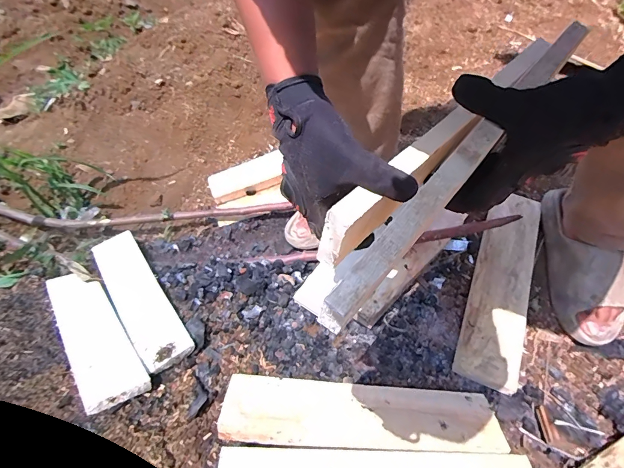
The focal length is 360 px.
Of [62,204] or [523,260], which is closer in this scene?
[523,260]

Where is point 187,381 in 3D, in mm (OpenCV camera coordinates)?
(-204, 243, 596)

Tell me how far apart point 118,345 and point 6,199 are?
70.2 cm

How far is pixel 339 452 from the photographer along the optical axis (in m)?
0.462

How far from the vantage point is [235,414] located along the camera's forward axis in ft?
1.635

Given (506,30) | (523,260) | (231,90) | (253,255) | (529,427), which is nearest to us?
(529,427)

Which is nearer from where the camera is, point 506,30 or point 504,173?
point 504,173

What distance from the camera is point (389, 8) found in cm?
47.8

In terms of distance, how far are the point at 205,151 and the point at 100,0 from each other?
1270mm

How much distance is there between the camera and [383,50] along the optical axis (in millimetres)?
522

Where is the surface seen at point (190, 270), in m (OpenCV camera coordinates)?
(-0.256, 0.078, 0.762)

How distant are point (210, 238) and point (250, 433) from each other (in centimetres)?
48.6

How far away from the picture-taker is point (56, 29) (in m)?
1.501

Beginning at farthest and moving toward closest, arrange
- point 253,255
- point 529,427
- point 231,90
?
1. point 231,90
2. point 253,255
3. point 529,427

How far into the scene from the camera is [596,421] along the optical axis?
54.7 cm

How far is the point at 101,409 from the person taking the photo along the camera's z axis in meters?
0.538

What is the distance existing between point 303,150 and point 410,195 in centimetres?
10.1

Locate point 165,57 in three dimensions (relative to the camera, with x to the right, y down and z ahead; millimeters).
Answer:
(-472, -567, 1164)

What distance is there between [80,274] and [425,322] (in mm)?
726

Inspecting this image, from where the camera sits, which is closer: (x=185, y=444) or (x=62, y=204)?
(x=185, y=444)

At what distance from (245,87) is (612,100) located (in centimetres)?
96.9

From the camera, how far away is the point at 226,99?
1.051 metres

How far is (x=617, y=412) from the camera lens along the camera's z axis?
21.90 inches
